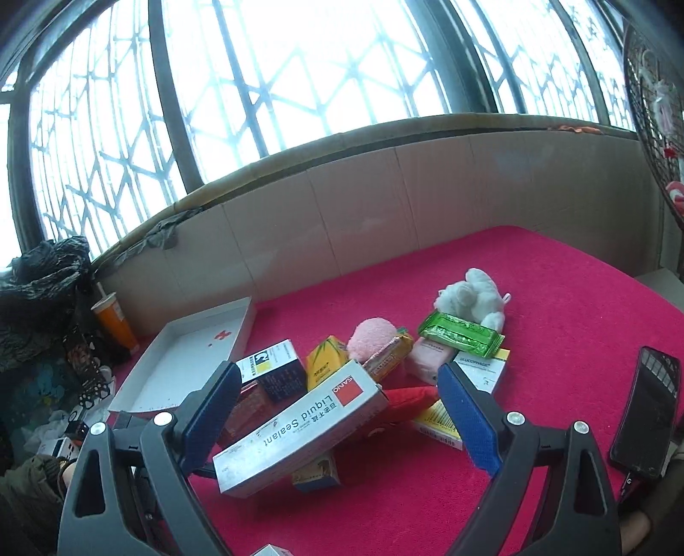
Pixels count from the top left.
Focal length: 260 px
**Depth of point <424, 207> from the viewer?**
Point <424, 207> sits about 0.561 m away.

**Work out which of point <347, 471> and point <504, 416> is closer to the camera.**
point <504, 416>

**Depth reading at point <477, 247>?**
Point <477, 247> sits about 0.517 m away.

